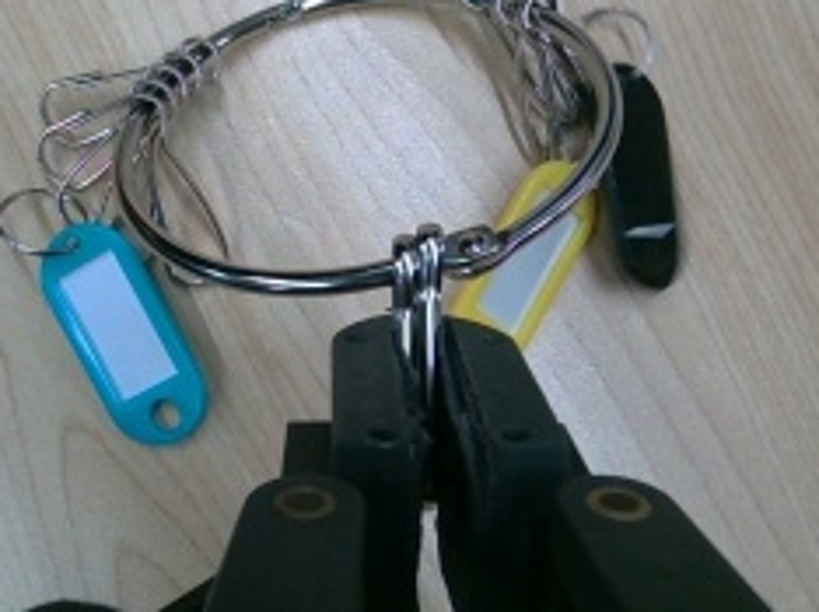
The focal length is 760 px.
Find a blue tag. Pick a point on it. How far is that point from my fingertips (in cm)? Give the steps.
Where the fingertips would meet: pixel (412, 376), depth: about 11.2 cm
Blue tag: pixel (103, 295), depth: about 14.3 cm
Ahead = object depth - fingertip depth = 14.3 - 11.2 = 3.1 cm
Right of the fingertips: about -5.6 cm
Down from the fingertips: about -1.3 cm
Distance = sqrt(ahead^2 + right^2 + down^2) = sqrt(3.1^2 + (-5.6)^2 + (-1.3)^2) = 6.5 cm
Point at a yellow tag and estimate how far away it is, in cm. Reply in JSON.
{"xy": [505, 299], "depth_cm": 14.9}
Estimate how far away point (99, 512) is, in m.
0.156
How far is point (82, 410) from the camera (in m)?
0.157
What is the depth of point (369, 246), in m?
0.160
